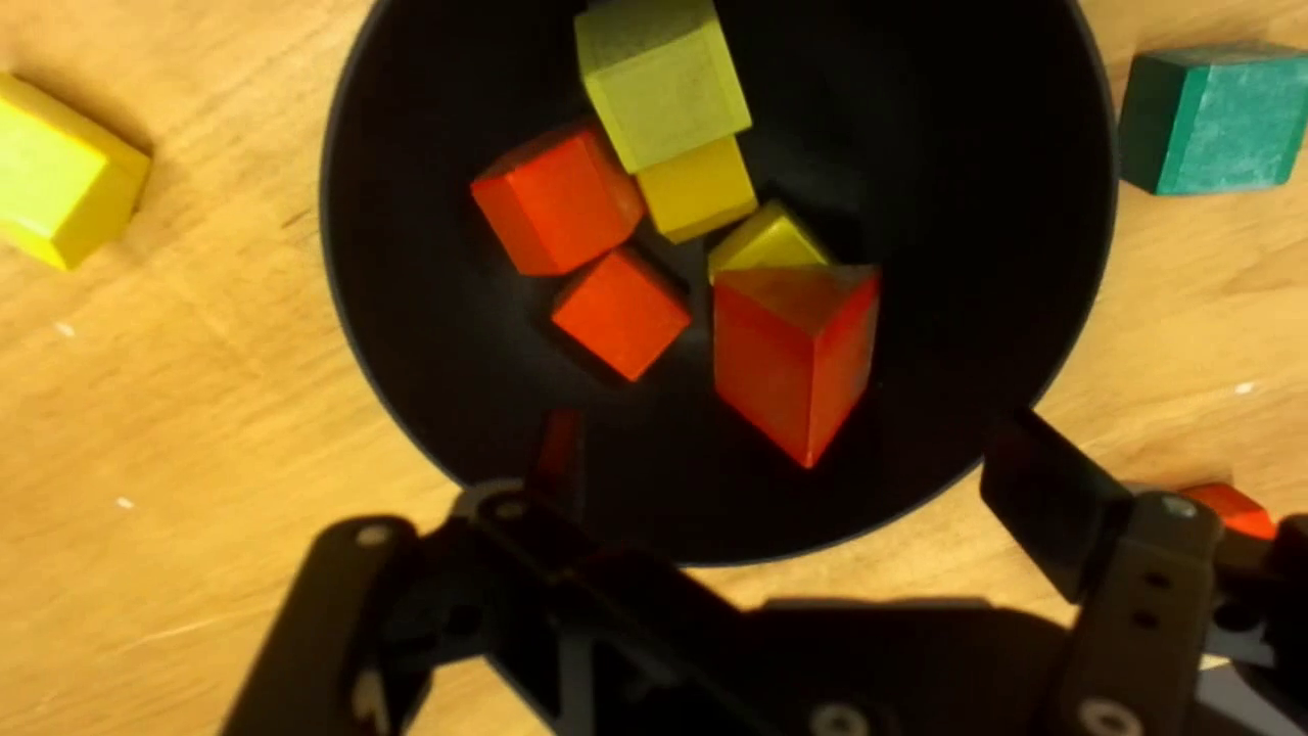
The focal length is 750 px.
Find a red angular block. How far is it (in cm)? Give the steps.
Position in the image: (792, 313)
Opposite edges: (797, 268), (797, 461)
Size in pixels = 461 − 268 = 193 px
Actual size ≈ 5.2 cm
Distance from the camera = focal length × actual size ÷ size in pixels = 750 × 5.2 ÷ 193 = 20.2 cm
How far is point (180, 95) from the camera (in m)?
0.21
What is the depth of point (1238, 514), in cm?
25.6
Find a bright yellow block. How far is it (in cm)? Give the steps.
Position in the image: (75, 172)
Opposite edges: (16, 245), (79, 115)
Size in pixels = √((79 − 16)² + (245 − 115)²) = 144 px
Actual size ≈ 3.8 cm
Distance from the camera = focal length × actual size ÷ size in pixels = 750 × 3.8 ÷ 144 = 19.8 cm
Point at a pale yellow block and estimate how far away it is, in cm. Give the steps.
Position in the image: (769, 243)
Opposite edges: (761, 208), (770, 267)
Size in pixels = √((770 − 761)² + (267 − 208)²) = 60 px
Actual size ≈ 1.7 cm
Distance from the camera = focal length × actual size ÷ size in pixels = 750 × 1.7 ÷ 60 = 21.2 cm
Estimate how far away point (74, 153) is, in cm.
19.0
